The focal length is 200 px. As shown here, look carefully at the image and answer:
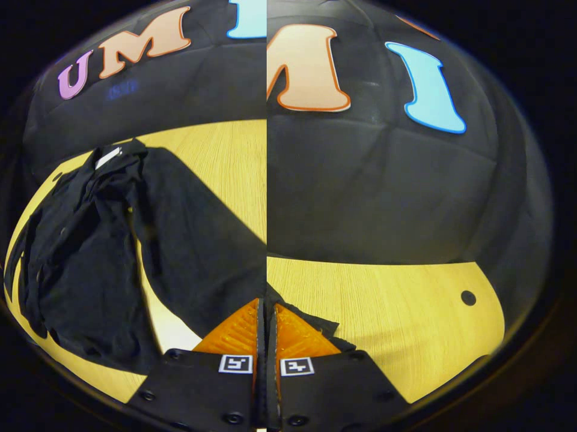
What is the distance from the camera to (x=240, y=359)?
0.052 metres

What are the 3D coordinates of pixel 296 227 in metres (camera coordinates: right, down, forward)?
(0.018, 0.029, 0.456)

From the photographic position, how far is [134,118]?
38.7cm

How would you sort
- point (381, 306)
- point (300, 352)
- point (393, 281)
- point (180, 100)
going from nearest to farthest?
1. point (300, 352)
2. point (381, 306)
3. point (393, 281)
4. point (180, 100)

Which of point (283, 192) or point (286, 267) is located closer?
point (286, 267)

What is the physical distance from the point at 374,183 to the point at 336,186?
8.1 cm

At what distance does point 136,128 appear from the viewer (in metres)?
0.410

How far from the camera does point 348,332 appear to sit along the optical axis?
220 mm

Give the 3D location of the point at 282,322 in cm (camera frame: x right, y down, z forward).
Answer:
(-0.2, 6.7, 9.6)

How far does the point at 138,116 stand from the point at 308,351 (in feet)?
2.248

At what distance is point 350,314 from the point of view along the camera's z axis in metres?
0.250

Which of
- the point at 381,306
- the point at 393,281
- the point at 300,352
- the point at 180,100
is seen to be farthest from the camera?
the point at 180,100

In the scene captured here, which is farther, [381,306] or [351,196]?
[351,196]

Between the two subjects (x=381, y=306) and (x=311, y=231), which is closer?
(x=381, y=306)

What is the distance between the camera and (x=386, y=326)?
22.1cm

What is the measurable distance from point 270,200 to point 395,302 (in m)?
0.352

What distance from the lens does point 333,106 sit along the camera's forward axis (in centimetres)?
35.0

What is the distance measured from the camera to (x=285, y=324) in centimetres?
9.4

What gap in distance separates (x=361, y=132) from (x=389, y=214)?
20.3cm

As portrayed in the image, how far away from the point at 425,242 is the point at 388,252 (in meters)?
0.107

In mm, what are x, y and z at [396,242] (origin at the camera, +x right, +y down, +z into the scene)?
(253, 61, 409)

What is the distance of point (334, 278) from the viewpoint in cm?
32.5

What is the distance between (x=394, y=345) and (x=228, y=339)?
0.820ft
